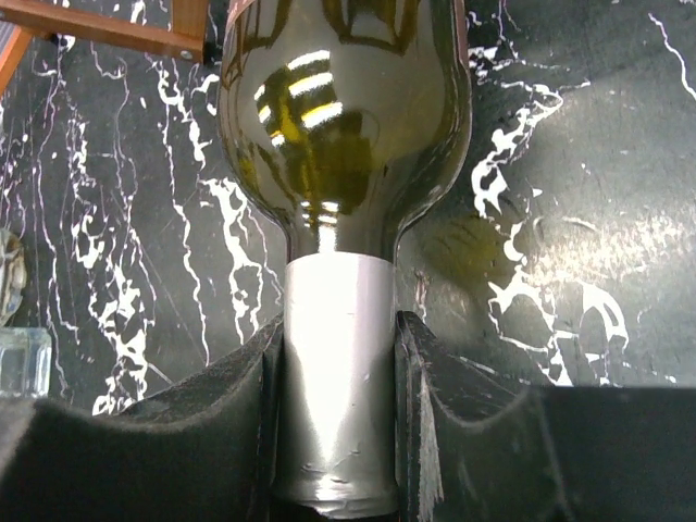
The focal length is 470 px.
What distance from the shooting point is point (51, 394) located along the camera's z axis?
1.145ft

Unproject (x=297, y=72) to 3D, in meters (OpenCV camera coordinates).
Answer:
(-0.013, -0.048, 0.121)

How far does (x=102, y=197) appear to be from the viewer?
351mm

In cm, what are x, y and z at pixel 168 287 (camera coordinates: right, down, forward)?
(-11.5, 1.7, 30.8)

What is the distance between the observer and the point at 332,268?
0.121 m

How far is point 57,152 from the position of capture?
1.267 ft

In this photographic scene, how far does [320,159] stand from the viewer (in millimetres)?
123

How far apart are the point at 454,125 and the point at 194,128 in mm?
231

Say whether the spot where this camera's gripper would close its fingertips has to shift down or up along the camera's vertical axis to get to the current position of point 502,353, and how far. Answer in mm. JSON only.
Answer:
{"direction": "down", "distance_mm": 22}

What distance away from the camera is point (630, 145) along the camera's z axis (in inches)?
7.61

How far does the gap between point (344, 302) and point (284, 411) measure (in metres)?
0.030

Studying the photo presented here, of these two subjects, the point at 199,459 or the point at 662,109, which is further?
the point at 662,109

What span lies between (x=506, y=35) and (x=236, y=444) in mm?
223

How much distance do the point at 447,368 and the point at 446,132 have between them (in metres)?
0.070

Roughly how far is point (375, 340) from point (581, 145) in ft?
0.482

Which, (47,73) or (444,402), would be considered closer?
(444,402)

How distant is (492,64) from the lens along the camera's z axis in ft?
0.743

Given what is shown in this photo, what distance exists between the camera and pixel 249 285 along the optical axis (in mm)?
278

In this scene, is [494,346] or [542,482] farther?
[494,346]

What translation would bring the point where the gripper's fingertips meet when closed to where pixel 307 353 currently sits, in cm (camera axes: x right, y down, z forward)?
(-0.9, 0.3, -3.4)

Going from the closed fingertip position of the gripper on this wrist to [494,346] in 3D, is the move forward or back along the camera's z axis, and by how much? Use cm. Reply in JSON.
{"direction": "forward", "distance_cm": 5.9}

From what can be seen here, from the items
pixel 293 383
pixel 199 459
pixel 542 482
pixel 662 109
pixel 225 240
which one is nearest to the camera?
pixel 542 482

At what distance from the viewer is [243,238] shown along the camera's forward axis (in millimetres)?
285

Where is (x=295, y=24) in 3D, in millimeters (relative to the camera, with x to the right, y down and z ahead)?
(-13, -61, 122)

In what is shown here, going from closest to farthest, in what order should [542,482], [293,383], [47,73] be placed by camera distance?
[542,482] → [293,383] → [47,73]

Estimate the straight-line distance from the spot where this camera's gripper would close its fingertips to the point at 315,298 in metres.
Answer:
0.033

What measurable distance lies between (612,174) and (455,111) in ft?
0.340
